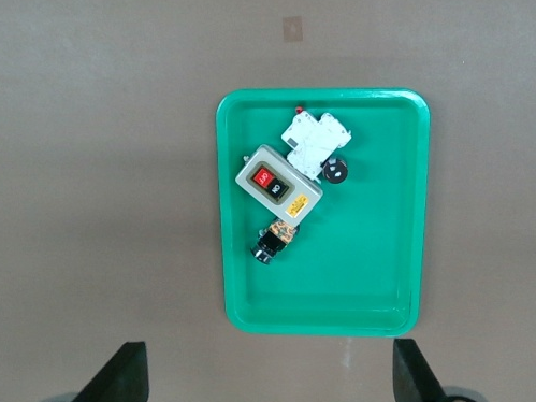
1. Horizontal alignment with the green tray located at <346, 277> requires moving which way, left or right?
right
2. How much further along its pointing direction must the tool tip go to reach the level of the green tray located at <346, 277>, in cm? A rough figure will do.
41
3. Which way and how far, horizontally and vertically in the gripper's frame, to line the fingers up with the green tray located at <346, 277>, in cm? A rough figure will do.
8 to the right, then 10 down
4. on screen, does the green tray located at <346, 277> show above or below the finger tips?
above
